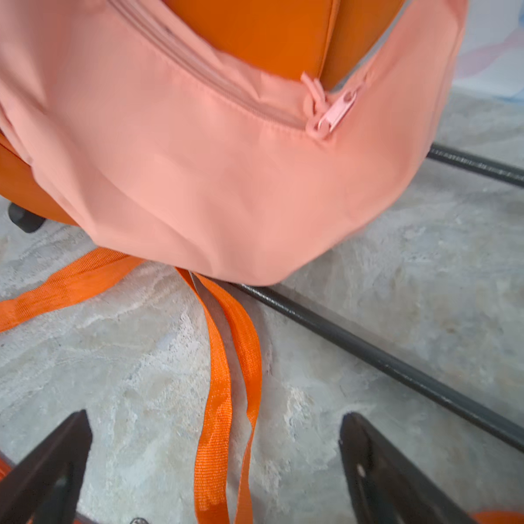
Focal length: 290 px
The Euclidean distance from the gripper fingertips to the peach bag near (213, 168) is 13.8 centimetres.
